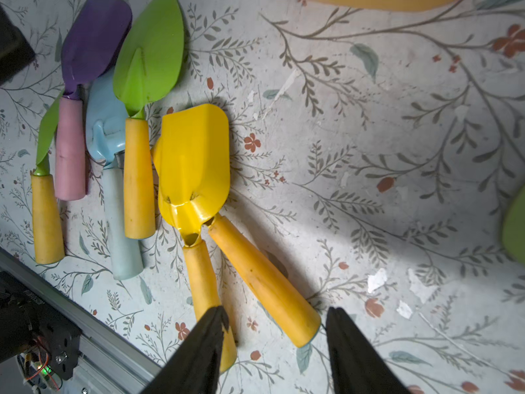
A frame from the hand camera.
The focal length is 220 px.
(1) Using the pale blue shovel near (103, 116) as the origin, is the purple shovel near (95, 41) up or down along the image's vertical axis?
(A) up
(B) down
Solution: A
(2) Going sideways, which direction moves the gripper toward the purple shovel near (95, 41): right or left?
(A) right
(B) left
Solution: B
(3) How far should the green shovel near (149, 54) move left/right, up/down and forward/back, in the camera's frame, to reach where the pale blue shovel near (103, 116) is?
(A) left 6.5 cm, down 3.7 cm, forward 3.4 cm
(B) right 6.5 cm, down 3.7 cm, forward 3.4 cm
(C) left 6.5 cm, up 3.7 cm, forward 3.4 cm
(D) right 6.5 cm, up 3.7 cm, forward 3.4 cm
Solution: A
